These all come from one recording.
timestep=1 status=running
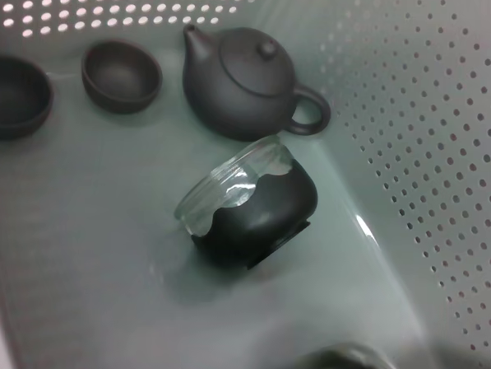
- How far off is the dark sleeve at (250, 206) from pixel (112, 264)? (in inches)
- 3.5 inches
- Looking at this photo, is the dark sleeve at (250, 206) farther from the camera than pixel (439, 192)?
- no
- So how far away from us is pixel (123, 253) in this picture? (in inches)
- 11.1 inches
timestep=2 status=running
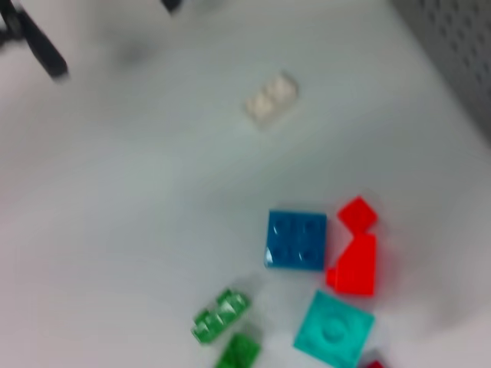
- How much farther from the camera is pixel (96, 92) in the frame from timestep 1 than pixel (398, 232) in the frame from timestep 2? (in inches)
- 2.0 inches
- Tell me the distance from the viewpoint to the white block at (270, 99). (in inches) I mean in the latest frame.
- 10.9 inches
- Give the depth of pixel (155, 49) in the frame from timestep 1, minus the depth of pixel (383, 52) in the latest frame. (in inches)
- 2.4 inches
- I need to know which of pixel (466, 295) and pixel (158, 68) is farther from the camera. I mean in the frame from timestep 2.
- pixel (158, 68)
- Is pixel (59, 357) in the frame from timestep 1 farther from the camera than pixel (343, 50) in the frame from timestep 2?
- no
